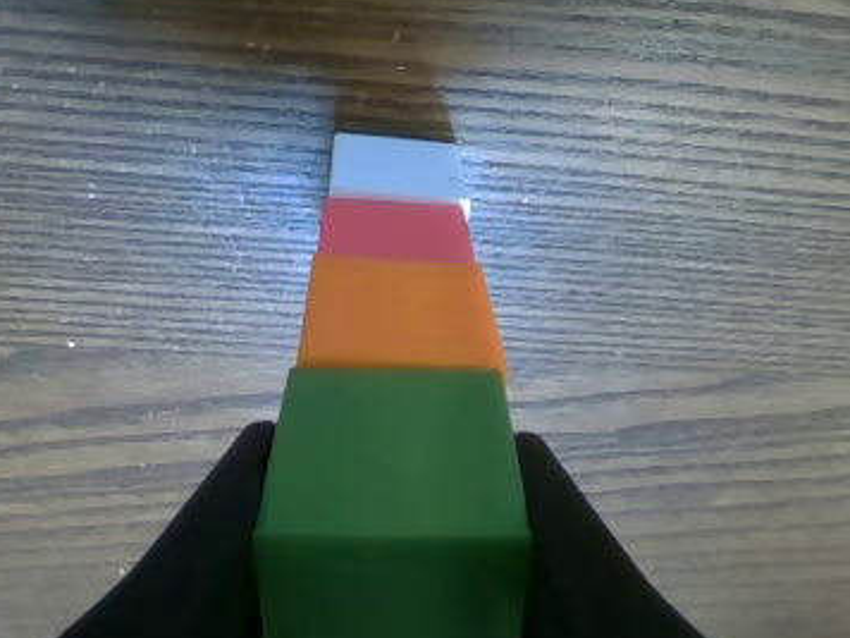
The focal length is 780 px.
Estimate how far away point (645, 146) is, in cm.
16.5
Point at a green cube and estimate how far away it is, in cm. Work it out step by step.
Location: (395, 526)
Edges: (261, 511), (524, 511)
Size in the image = 524 - 261 = 263 px
True size ≈ 2.6 cm
Distance = focal length * true size / size in the image = 780 * 2.6 / 263 = 7.7 cm
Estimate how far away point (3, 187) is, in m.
0.165
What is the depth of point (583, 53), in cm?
15.5
